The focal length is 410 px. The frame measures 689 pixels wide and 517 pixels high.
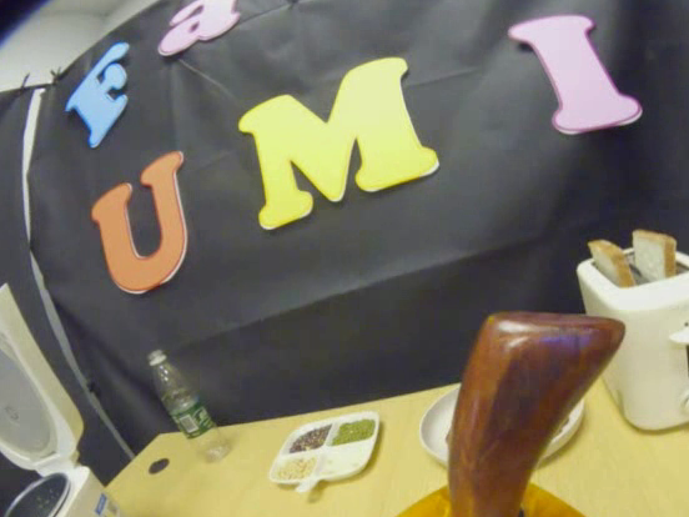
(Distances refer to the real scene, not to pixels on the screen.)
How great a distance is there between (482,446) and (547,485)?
0.33 m

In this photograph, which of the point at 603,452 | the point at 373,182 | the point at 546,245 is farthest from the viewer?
the point at 373,182

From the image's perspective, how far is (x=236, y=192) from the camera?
0.81 metres

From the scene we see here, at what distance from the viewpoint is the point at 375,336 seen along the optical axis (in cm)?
72.9

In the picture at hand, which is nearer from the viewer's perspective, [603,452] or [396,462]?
[603,452]

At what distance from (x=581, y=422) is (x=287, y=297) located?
0.58 metres

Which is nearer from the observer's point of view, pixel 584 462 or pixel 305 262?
pixel 584 462

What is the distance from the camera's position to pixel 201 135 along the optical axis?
32.95 inches

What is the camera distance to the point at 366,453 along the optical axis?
0.45m

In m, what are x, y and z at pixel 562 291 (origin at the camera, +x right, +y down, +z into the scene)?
(0.376, 0.058, 0.621)

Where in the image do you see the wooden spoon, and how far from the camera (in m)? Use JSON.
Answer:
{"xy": [509, 421], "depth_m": 0.068}

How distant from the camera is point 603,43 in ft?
1.83

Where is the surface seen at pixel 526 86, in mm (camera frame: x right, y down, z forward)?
(294, -377, 626)

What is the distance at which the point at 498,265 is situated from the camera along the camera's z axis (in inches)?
25.77

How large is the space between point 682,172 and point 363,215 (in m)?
0.60

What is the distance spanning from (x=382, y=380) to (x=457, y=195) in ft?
1.35

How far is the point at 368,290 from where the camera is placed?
0.73 m

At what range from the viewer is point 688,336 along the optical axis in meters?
0.24
